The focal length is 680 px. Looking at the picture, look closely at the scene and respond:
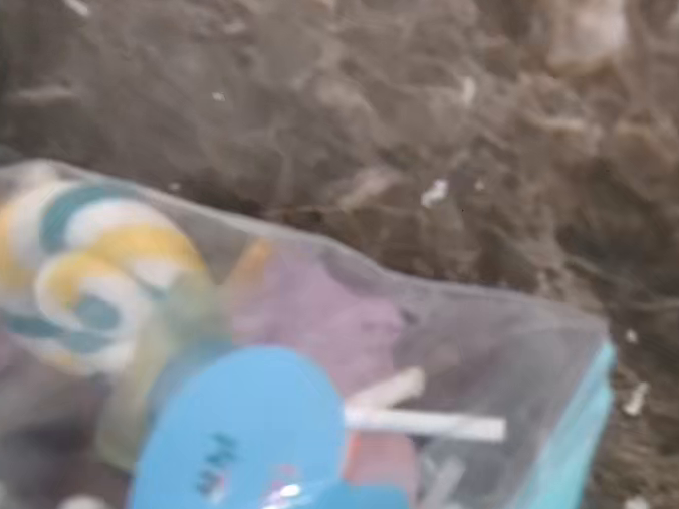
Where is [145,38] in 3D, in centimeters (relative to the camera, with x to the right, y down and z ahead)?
(-2.5, -2.8, 12.3)

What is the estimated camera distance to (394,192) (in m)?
0.096

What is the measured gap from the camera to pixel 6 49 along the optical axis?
5.62 inches

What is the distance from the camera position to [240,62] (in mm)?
111

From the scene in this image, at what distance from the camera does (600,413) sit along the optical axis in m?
0.077

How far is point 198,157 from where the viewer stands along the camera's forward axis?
11.8 centimetres

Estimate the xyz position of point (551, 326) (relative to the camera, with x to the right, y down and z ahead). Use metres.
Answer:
(0.026, 0.008, 0.082)

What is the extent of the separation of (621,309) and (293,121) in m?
0.053

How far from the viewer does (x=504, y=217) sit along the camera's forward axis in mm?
86

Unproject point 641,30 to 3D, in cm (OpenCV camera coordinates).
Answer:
(3.3, -2.4, 7.4)

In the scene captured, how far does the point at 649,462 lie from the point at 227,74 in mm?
78

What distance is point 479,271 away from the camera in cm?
8.9

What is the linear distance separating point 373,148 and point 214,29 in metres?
0.030

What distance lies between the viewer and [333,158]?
10.2cm

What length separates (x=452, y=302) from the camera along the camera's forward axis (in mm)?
90
